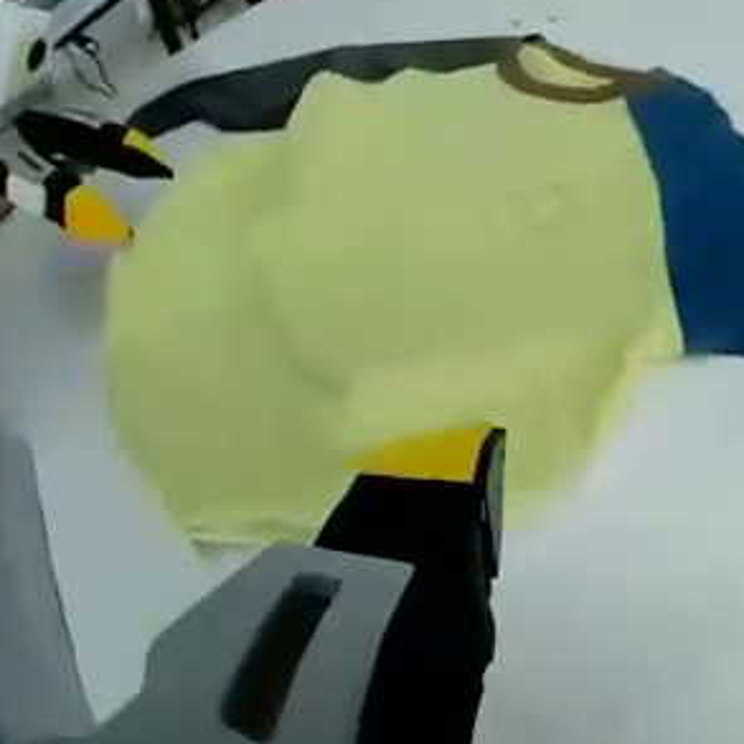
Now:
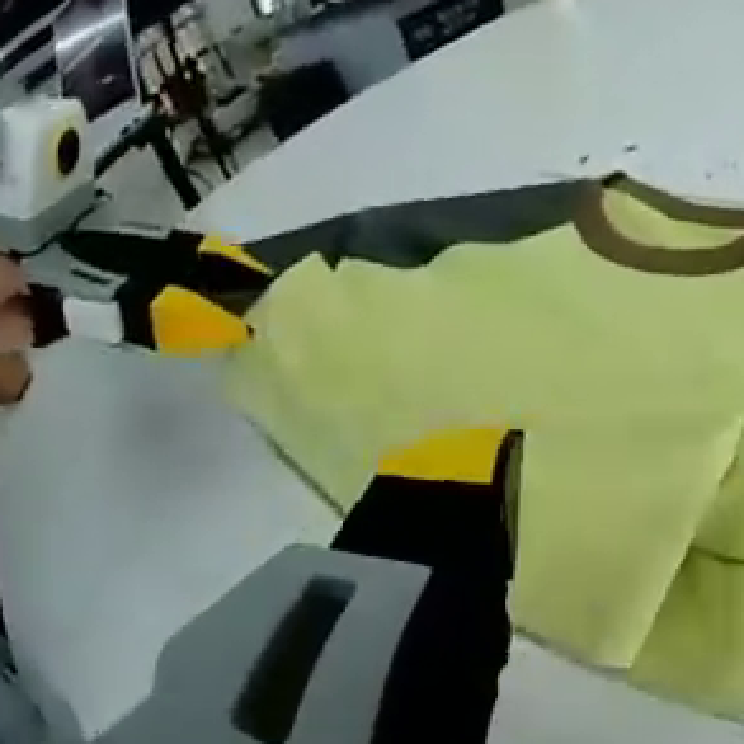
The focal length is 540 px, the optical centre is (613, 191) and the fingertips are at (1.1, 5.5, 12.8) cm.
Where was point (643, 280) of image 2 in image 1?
[532, 103]
